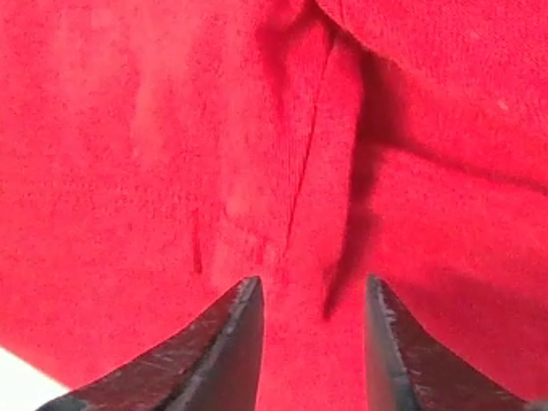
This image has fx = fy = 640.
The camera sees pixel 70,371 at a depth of 23.8 centimeters.
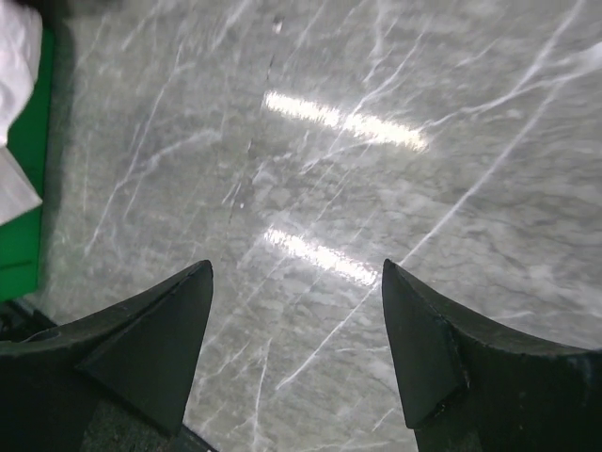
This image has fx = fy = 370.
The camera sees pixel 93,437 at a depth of 7.2 centimeters.
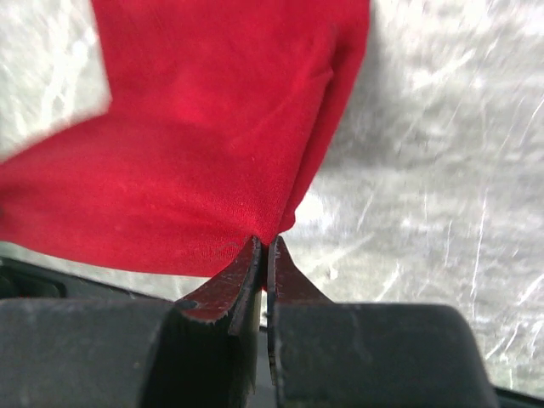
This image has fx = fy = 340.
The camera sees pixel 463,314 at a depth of 28.0 centimeters.
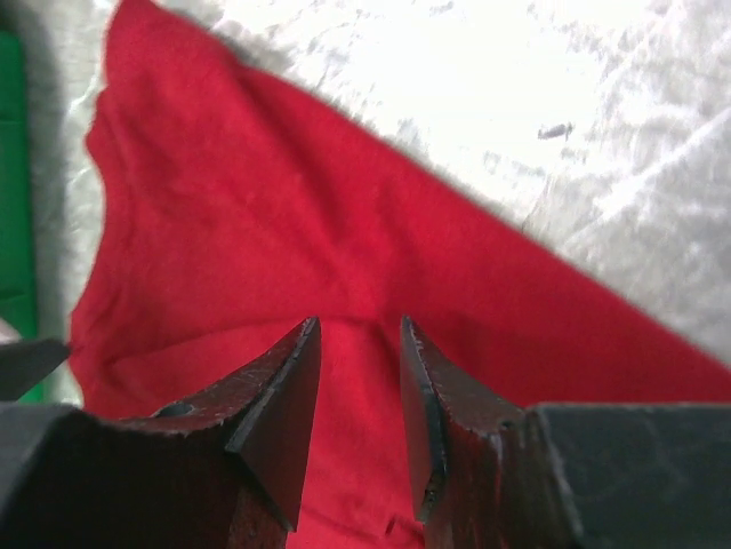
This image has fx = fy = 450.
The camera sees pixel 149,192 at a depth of 22.4 centimeters.
